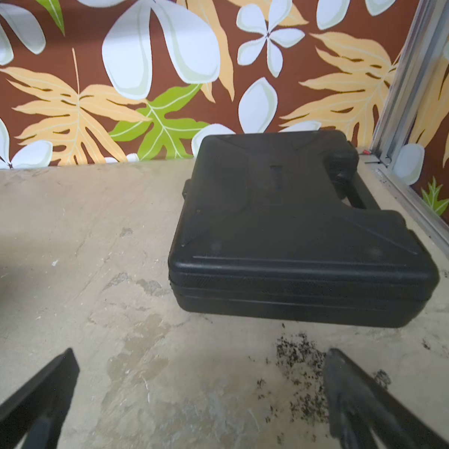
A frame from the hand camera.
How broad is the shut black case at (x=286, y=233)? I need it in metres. about 0.184 m
